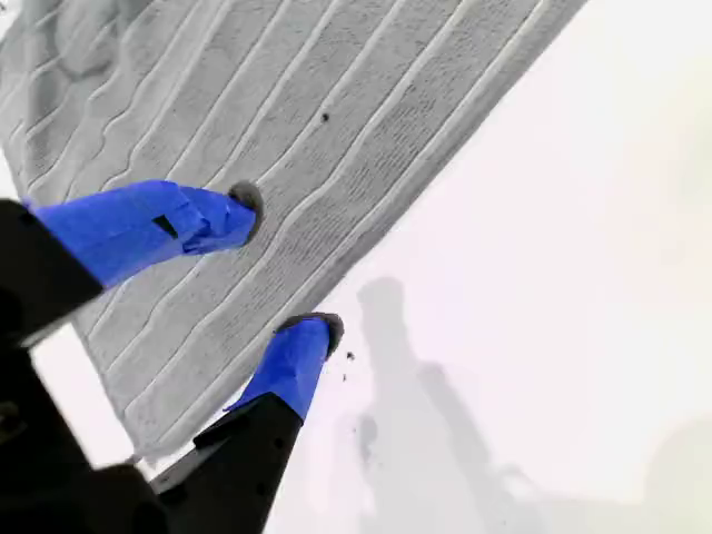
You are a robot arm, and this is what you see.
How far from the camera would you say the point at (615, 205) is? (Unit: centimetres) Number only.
16.1

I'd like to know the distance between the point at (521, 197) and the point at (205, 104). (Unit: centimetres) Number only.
15.1

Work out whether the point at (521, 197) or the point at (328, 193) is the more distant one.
point at (328, 193)

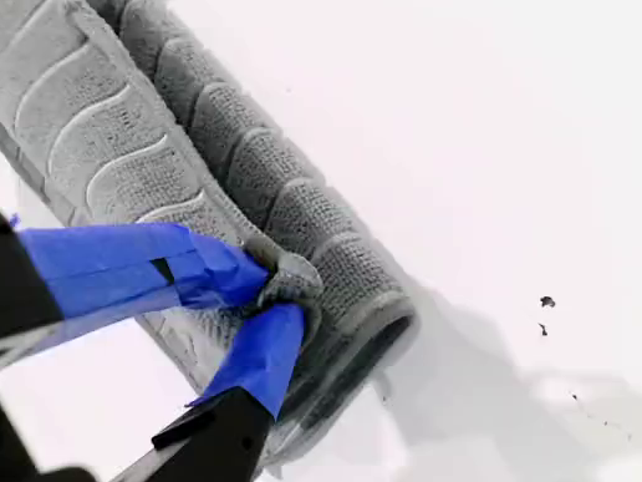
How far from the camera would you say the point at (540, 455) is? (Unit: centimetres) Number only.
17.5

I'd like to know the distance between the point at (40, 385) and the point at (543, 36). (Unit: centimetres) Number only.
32.0

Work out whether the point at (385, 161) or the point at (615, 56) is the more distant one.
point at (385, 161)

